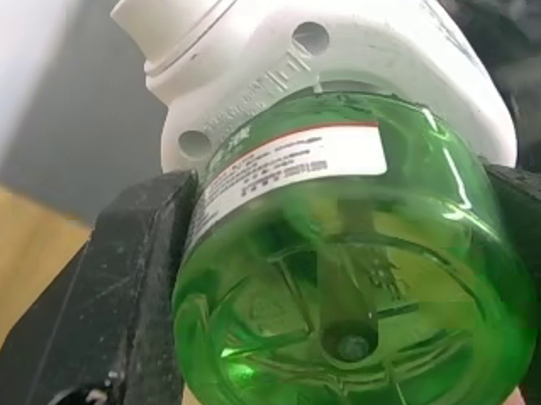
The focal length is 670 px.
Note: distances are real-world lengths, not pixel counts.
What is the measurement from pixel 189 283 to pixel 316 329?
0.052 feet

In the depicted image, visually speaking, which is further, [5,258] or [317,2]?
[5,258]

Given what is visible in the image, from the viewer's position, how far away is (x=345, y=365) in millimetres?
83

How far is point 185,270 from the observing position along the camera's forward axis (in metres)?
0.077

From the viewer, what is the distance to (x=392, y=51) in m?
0.099

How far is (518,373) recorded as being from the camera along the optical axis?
79 mm

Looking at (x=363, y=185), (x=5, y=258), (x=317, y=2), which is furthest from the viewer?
(x=5, y=258)

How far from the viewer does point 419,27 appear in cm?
10.1

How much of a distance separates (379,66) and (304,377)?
0.152 ft

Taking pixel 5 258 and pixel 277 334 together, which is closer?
pixel 277 334

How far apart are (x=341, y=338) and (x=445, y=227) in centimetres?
1.9

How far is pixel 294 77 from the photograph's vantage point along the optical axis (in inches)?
4.01

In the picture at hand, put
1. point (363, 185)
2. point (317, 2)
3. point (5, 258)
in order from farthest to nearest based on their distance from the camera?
point (5, 258), point (317, 2), point (363, 185)

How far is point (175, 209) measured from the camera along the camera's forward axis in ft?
0.280

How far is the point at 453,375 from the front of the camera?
0.082 metres

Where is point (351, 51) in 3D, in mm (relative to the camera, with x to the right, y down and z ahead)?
(12, -23, 100)

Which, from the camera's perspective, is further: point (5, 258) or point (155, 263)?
point (5, 258)

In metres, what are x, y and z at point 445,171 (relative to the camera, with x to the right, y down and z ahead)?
(0.020, -0.004, 0.077)

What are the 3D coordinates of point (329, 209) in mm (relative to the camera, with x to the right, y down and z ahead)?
(6, 0, 71)

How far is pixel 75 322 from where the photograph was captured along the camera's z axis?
0.065 meters

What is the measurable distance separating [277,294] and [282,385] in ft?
0.048
